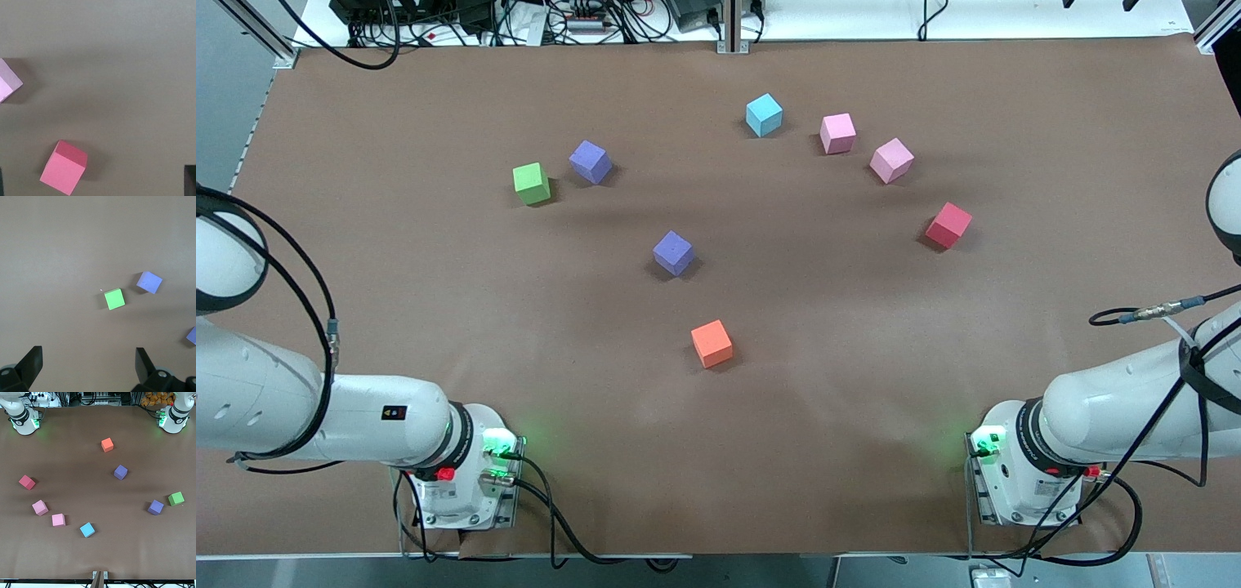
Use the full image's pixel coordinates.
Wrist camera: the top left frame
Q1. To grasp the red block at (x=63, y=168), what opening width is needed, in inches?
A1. 2.5

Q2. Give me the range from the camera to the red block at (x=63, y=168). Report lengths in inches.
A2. 20.8

